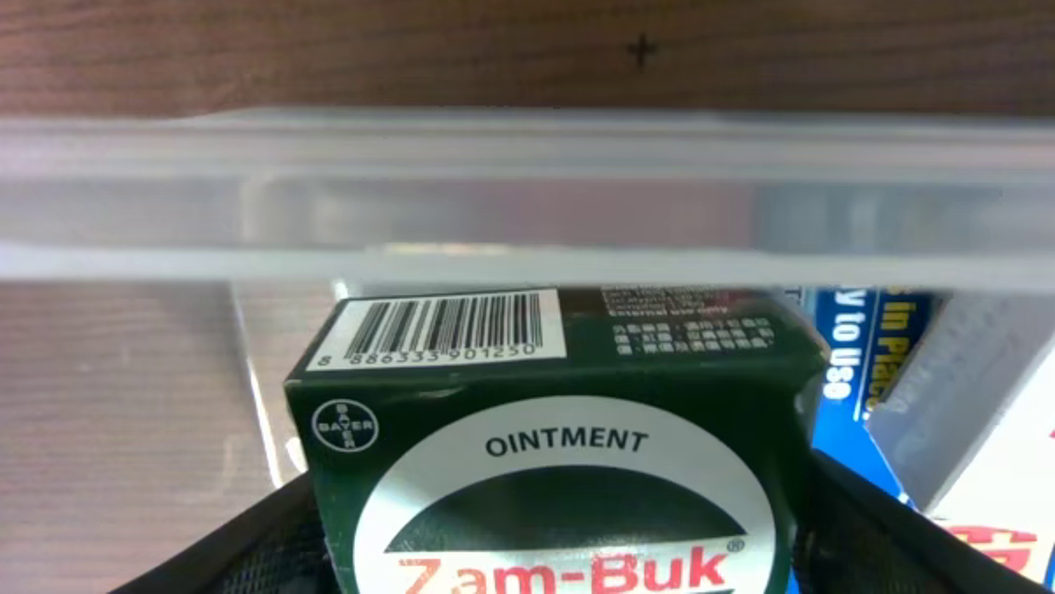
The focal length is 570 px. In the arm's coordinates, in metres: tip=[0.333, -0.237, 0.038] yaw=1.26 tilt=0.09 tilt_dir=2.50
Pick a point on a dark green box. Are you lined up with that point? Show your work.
Dark green box: at (553, 433)
Where the gripper would land: (559, 480)
Error right in the picture ≈ -0.001 m
Error up in the picture ≈ 0.024 m
Picture right, in the arm's axes = (cos(yaw), sin(yaw)) = (cos(1.26), sin(1.26)) = (0.306, 0.952)
Picture up, in the arm's axes = (-sin(yaw), cos(yaw)) = (-0.952, 0.306)
Move = error right · picture right + error up · picture up = -0.001 · (0.306, 0.952) + 0.024 · (-0.952, 0.306) = (-0.023, 0.006) m
Goal = tip + move = (0.333, -0.237) + (-0.023, 0.006) = (0.310, -0.231) m
Length of the move = √((-0.023)² + 0.006²) = 0.024 m
Lined up (within 0.02 m)? 0.024 ≥ 0.02, so no
